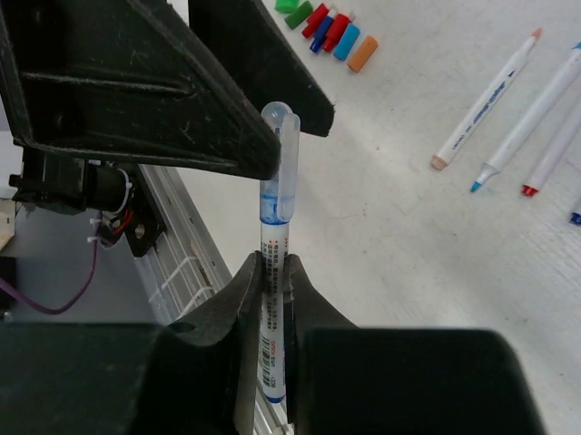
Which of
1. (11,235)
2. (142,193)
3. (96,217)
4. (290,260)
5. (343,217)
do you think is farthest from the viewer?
(11,235)

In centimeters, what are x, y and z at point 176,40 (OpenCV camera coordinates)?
(-3.3, -5.2, 10.1)

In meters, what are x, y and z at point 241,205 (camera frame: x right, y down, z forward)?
(-0.055, -0.019, 0.392)

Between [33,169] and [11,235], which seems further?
[11,235]

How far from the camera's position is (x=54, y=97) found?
115mm

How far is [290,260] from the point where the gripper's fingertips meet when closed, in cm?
1.5

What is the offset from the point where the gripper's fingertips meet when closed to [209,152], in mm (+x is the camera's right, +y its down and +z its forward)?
(-20, -39, -34)

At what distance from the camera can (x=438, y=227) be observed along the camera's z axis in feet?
0.880

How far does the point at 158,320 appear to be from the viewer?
453 mm

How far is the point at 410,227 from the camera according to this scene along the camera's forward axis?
0.919 ft

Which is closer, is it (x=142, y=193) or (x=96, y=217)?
(x=142, y=193)

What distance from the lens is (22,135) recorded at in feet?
0.382

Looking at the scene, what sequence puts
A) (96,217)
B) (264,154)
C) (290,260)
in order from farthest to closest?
(96,217) > (290,260) > (264,154)

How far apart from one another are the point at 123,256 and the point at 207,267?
182 mm

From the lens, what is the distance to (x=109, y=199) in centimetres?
47.8

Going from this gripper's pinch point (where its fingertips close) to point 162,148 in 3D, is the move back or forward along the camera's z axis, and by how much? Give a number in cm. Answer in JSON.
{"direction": "back", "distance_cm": 3.1}

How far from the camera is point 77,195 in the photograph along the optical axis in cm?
42.7

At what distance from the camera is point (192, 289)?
424 millimetres

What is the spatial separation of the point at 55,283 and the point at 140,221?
11.27 inches

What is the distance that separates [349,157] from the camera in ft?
1.051

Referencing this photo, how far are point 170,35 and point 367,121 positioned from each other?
9.45 inches

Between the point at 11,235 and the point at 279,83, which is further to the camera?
the point at 11,235

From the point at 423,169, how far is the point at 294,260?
0.611 ft

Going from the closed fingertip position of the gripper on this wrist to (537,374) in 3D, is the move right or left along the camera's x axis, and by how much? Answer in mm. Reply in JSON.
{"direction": "right", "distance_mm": 29}

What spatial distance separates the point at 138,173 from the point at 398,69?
0.382 meters

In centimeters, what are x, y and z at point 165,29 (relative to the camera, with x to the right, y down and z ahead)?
(-3.5, -5.5, 10.0)

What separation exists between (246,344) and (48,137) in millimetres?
95
